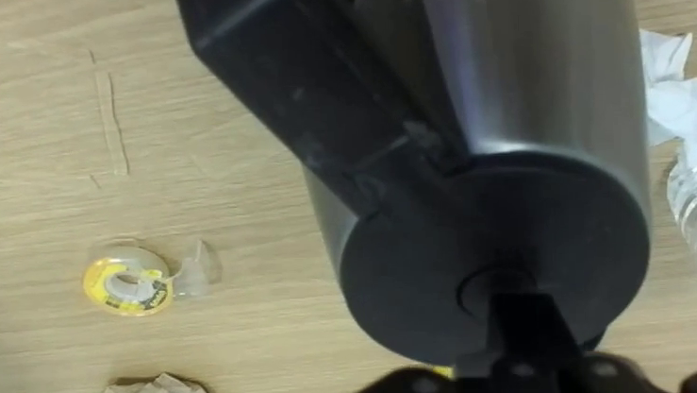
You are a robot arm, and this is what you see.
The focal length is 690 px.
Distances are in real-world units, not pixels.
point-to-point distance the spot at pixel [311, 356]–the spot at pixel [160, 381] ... 12.1 centimetres
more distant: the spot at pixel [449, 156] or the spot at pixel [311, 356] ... The spot at pixel [311, 356]
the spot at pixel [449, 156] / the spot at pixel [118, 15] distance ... 25.3 centimetres
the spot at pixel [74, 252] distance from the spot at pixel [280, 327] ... 14.8 centimetres
